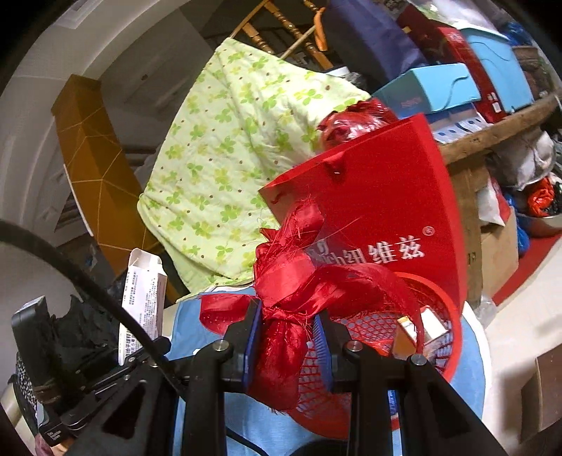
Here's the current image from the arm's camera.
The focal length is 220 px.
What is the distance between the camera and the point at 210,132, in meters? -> approximately 1.074 meters
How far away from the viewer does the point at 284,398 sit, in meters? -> approximately 0.090 meters
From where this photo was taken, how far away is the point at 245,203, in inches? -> approximately 46.0 inches
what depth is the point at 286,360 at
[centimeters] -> approximately 9.6 centimeters
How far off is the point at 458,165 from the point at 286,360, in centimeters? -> approximately 54.2 centimeters
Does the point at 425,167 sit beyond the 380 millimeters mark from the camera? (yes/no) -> no
